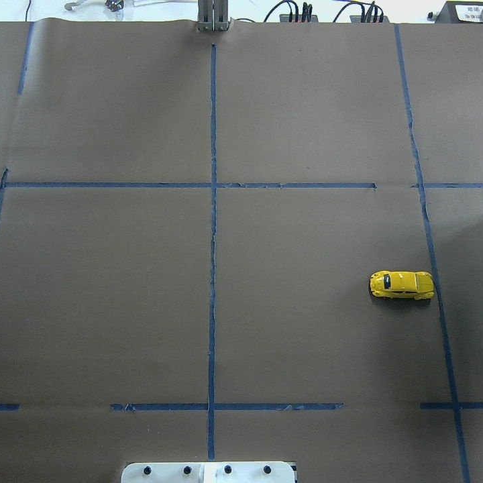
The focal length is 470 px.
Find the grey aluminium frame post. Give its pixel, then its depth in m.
(212, 15), 0.991 m
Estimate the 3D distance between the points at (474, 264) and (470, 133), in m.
0.279
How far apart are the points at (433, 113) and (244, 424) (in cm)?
71.2
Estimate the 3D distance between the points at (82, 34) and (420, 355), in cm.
93.9
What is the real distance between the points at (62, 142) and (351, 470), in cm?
78.4
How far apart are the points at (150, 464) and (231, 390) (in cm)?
16.4
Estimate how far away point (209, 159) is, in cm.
92.0
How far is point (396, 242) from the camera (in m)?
0.858
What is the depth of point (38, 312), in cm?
80.9
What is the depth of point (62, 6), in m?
1.198
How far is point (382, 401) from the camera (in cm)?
76.2
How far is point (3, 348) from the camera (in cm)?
78.8
